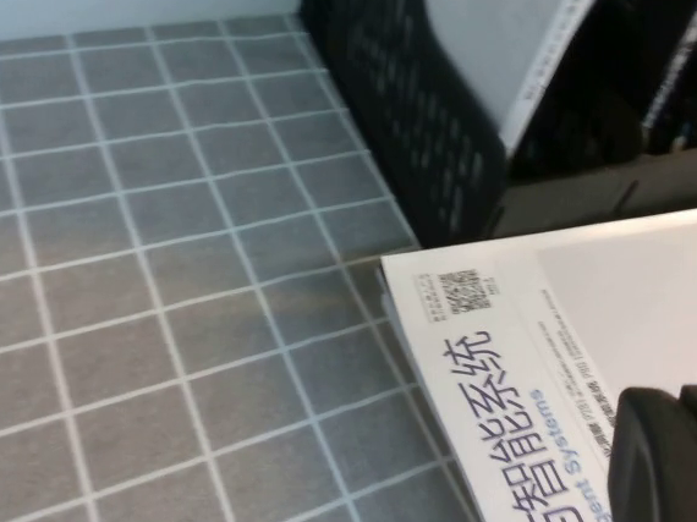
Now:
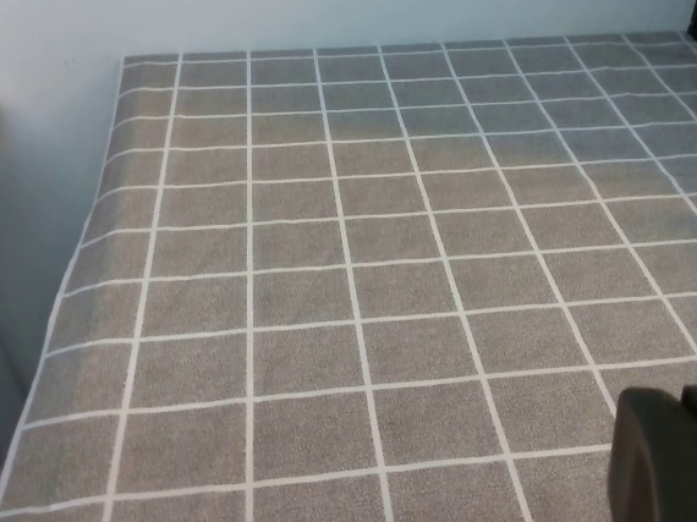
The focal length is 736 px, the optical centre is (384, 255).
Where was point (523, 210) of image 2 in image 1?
[60, 343]
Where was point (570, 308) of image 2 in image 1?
[97, 502]
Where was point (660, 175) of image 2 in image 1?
[235, 256]
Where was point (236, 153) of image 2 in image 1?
out of view
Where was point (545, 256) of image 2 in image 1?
[79, 417]
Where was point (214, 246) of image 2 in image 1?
out of view
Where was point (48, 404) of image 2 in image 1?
out of view
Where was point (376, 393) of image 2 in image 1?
out of view
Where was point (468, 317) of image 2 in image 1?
out of view
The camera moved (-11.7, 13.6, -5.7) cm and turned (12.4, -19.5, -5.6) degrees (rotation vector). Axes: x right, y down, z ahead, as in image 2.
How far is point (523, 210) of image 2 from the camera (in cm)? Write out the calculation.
In image 1: (60, 343)
Lens distortion: small
Corrected for the turn = (60, 343) rotated by (-12.4, 19.5, 5.6) degrees = (308, 478)
Shift in y = 478 - 210 = 268 px
Pixels from centre = 478 - 255 = 223 px
Depth = (focal length · move down - pixels from centre · move ahead) / shift = (736 · 13.6 - 223 · (-5.7)) / 268 = (10009.6 - (-1271.1)) / 268 = 11280.7 / 268 = 42.1 cm
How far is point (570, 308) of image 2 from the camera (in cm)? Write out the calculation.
In image 1: (97, 502)
Lens distortion: small
Corrected for the turn = (97, 502) rotated by (-12.4, 19.5, 5.6) degrees = (317, 650)
Shift in y = 650 - 308 = 342 px
Pixels from centre = 650 - 255 = 395 px
Depth = (focal length · move down - pixels from centre · move ahead) / shift = (736 · 13.6 - 395 · (-5.7)) / 342 = (10009.6 - (-2251.5)) / 342 = 12261.1 / 342 = 35.9 cm
